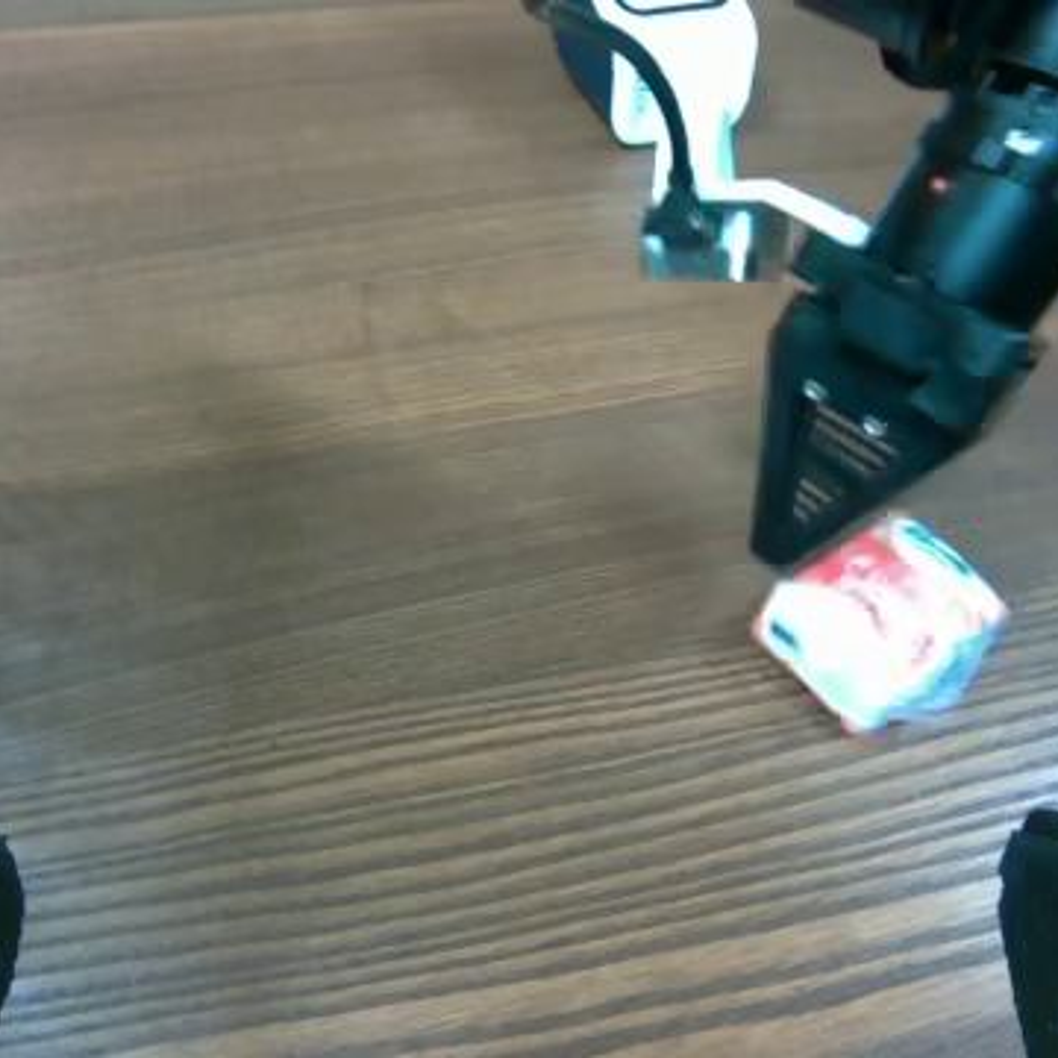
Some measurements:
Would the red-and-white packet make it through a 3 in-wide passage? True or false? True.
